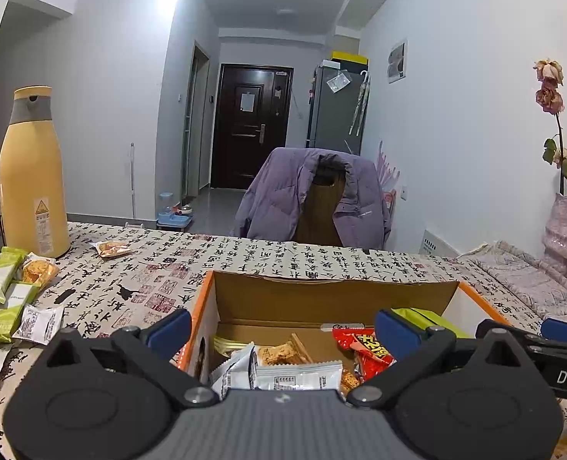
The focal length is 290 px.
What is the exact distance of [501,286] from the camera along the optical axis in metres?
0.485

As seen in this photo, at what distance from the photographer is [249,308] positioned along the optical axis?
1.043 feet

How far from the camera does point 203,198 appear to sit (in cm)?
383.6

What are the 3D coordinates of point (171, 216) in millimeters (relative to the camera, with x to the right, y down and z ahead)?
(-1070, -131, 2607)

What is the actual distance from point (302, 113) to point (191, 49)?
2.109 meters

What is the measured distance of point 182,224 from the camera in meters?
2.599

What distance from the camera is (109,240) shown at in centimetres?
50.7

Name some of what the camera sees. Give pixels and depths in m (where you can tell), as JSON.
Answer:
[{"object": "clear-wrapped biscuit", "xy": [111, 249]}, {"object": "white packet", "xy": [297, 376], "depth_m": 0.187}, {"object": "tabletop", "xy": [163, 269], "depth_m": 0.431}, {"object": "grey fridge", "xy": [336, 107], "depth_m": 2.744}, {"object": "tall yellow bottle", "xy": [30, 173]}, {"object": "orange-edged cardboard box", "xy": [332, 298], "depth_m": 0.322}]

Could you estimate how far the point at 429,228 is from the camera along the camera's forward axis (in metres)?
1.440

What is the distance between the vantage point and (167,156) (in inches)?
106.71

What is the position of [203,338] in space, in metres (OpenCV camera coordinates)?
(-0.071, 0.096, 0.236)

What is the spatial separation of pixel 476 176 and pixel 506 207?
0.812 feet

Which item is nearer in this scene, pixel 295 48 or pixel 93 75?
pixel 93 75

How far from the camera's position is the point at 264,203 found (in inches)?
43.62

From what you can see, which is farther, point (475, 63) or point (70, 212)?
point (70, 212)

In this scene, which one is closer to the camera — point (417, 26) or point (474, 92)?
point (474, 92)

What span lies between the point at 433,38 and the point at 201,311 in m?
1.925

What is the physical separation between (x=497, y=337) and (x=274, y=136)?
4.617 m
